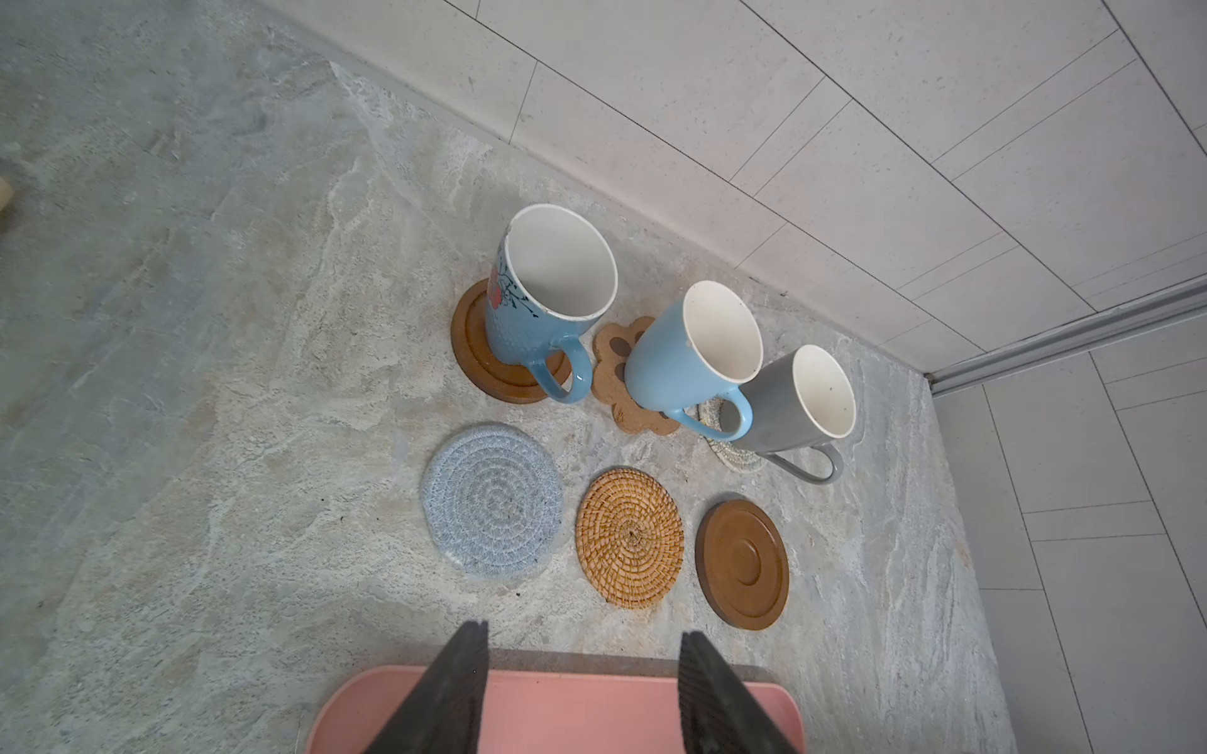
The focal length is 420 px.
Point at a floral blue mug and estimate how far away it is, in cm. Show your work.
Location: (530, 310)
Endpoints: (487, 283), (601, 316)
Apparent size = sqrt((601 - 487)^2 + (316 - 283)^2) = 119 px
Physical size: about 8.0 cm
Distance from the camera = focal length * physical size / apparent size = 420 * 8.0 / 119 = 28.2 cm
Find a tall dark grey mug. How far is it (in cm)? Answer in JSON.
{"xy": [786, 383], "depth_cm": 36.3}
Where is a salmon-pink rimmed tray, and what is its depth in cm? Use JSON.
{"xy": [542, 710], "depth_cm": 29.1}
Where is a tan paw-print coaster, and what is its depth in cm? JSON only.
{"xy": [613, 338], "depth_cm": 41.9}
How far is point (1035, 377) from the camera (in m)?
0.647
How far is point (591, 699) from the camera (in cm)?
30.8
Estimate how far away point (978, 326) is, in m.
0.636
